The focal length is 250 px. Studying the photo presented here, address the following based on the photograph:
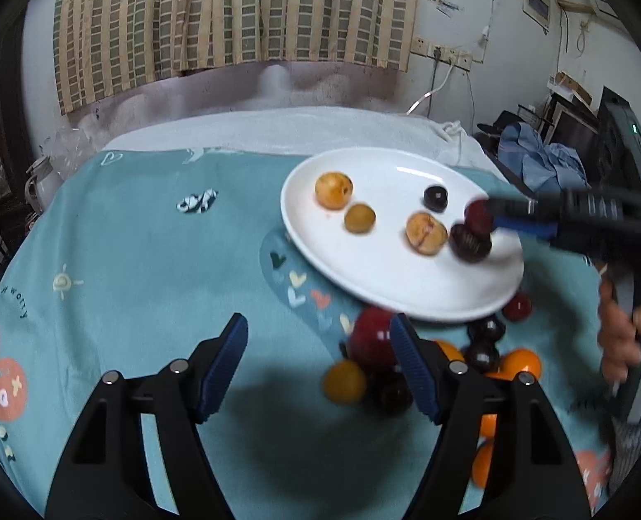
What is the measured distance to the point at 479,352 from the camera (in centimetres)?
14.6

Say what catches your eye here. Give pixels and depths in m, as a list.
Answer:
- yellow fruit (345, 381): 0.132 m
- teal cloth (153, 257): 0.201 m
- red plum (479, 216): 0.188 m
- large red fruit (372, 339): 0.139 m
- dark plum (436, 198): 0.263 m
- white plate (401, 286): 0.199 m

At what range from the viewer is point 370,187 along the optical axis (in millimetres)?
291

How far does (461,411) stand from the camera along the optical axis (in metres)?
0.052

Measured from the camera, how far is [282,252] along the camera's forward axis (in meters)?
0.212

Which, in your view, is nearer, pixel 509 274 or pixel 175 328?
pixel 175 328

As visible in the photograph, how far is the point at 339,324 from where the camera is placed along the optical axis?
177mm

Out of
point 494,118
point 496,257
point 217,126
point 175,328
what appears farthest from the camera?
point 494,118

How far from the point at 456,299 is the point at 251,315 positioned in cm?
16.5

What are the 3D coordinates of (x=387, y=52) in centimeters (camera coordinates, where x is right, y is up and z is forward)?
(24.2, 73.9, 65.6)

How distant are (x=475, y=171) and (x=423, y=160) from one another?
0.328 ft

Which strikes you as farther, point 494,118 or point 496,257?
point 494,118

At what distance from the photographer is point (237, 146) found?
36.9cm

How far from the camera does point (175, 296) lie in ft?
0.585

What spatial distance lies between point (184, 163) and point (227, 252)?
7.75 inches

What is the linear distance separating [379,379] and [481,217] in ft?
0.520

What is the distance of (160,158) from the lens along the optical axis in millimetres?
326

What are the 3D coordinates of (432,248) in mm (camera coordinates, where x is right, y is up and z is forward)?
(100, 10, 210)
